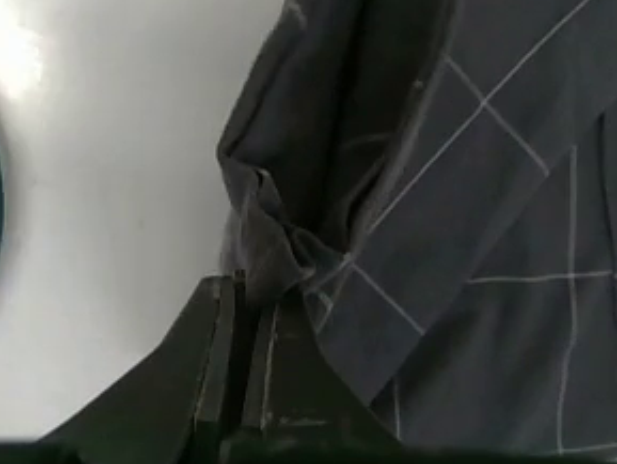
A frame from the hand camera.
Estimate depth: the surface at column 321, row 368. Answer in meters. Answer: Approximately 0.103 meters.
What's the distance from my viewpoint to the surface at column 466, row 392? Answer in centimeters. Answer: Approximately 38.6 centimeters.
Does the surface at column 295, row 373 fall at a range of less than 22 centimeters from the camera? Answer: Yes.
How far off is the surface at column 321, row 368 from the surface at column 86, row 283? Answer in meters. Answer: Approximately 0.266 meters.
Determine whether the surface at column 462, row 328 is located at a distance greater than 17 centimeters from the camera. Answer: Yes.
